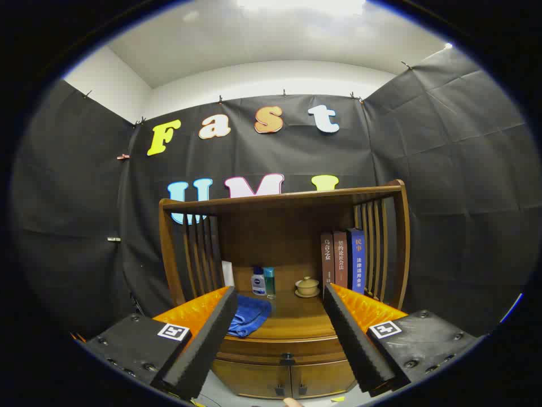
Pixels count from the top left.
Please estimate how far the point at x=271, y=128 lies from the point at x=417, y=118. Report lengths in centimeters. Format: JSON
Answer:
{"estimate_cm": 96.0}
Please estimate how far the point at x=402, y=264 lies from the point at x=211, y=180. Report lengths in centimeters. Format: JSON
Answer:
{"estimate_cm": 108.3}
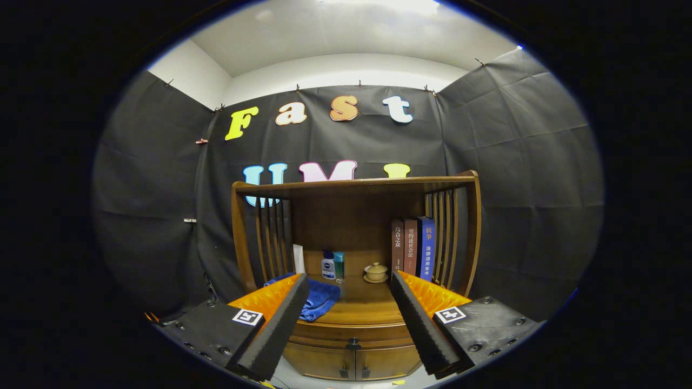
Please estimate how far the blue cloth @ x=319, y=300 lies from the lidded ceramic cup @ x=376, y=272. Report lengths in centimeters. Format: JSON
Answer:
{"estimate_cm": 23.9}
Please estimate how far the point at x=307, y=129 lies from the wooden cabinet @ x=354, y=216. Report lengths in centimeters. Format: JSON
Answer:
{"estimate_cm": 79.9}
